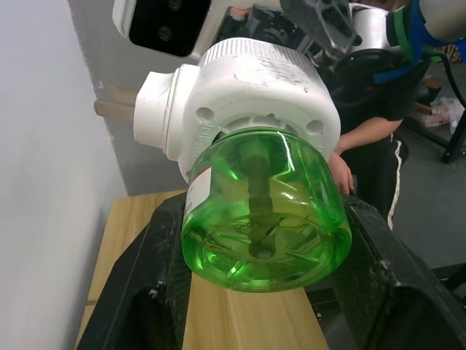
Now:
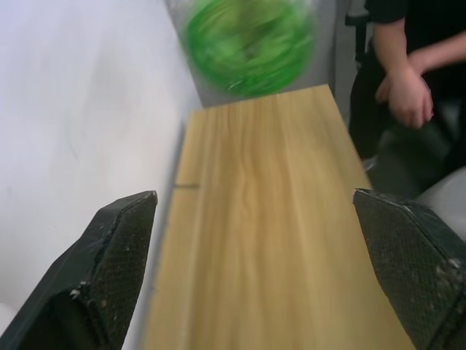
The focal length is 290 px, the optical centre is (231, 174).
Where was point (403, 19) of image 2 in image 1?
hidden
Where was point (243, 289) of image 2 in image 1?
out of view
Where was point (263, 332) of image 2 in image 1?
out of view
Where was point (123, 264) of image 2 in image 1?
on the gripper
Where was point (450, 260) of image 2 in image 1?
on the gripper
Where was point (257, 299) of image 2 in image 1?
out of view
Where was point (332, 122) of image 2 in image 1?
hidden
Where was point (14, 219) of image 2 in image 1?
out of view
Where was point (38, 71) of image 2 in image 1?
out of view
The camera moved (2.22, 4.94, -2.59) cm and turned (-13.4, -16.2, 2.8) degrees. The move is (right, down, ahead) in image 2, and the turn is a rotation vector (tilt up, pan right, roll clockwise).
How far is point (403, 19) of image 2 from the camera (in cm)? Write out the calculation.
In image 1: hidden, so can't triangulate
Estimated depth ≈ 71.1 cm
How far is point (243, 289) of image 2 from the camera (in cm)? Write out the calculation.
In image 1: out of view, so can't triangulate
Estimated depth ≈ 31.8 cm
